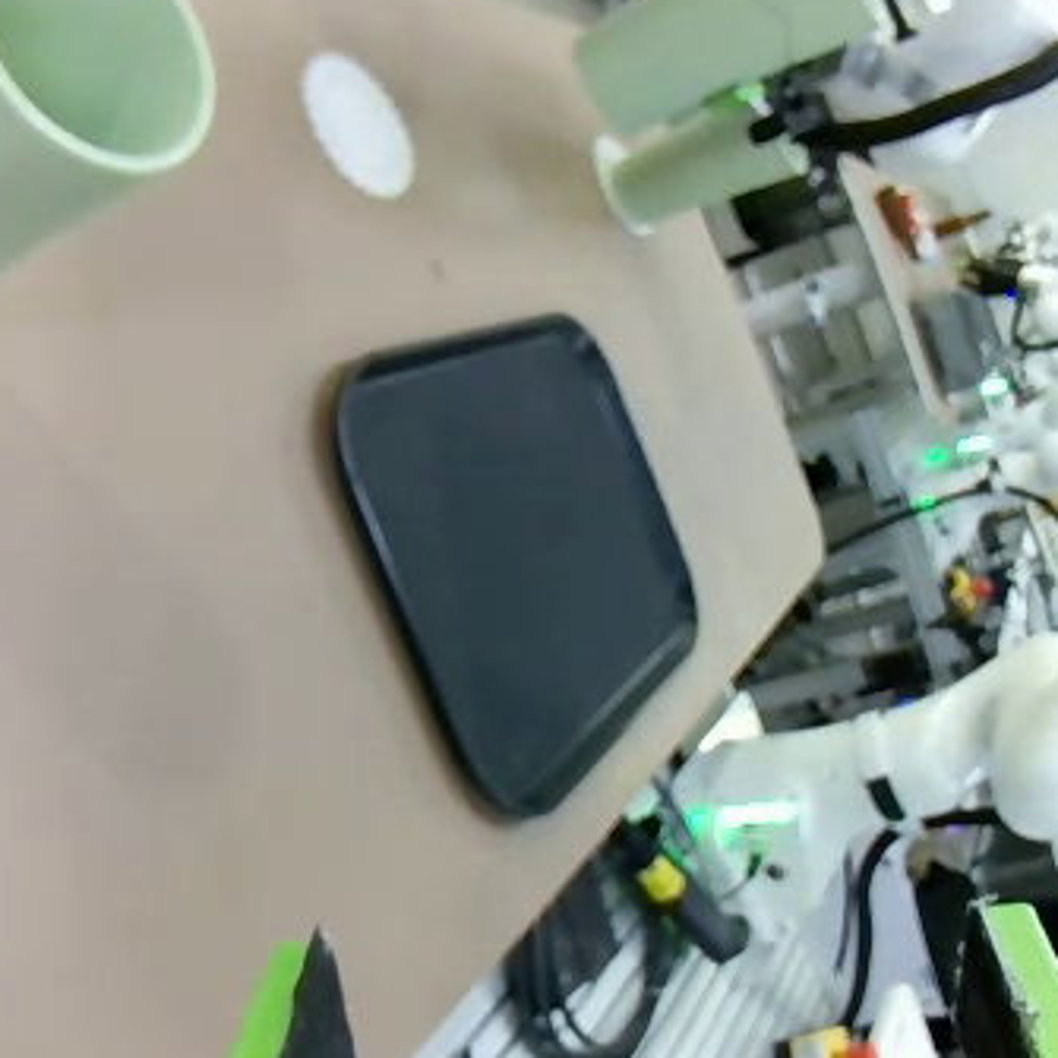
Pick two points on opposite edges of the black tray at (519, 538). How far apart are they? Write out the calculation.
Real size ≈ 26.2 cm
Edges: (443, 341), (603, 750)
Size in the image = √((603 - 443)² + (750 - 341)²) = 439 px
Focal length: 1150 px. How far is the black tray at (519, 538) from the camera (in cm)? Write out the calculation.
Distance from the camera = focal length × real size / size in the image = 1150 × 26.2 / 439 = 68.6 cm
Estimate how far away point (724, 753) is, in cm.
117.4
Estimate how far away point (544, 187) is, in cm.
86.7
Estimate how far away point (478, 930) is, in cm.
55.4
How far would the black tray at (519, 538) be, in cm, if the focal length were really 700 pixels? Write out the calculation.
Distance from the camera = focal length × real size / size in the image = 700 × 26.2 / 439 = 41.8 cm
